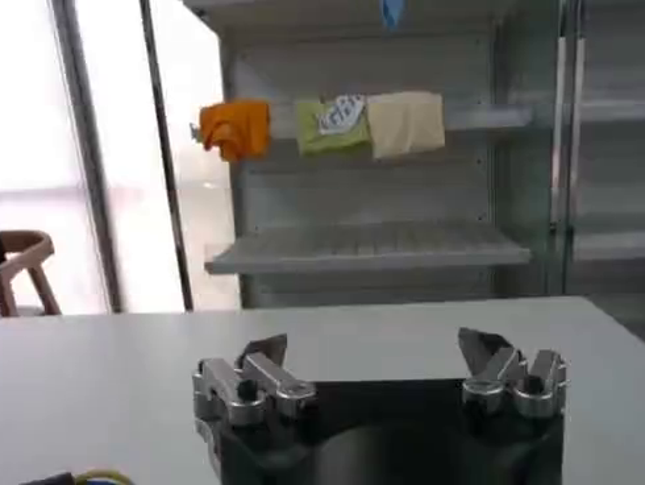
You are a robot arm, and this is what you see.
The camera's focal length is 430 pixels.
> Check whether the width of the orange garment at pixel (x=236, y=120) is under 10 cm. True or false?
False.
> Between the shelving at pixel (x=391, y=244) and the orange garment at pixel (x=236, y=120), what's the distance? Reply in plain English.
From the shelving at pixel (x=391, y=244) to the orange garment at pixel (x=236, y=120) it is 54.4 cm.
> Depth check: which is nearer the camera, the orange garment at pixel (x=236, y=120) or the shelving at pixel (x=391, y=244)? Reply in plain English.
Out of the orange garment at pixel (x=236, y=120) and the shelving at pixel (x=391, y=244), closest to the camera is the orange garment.
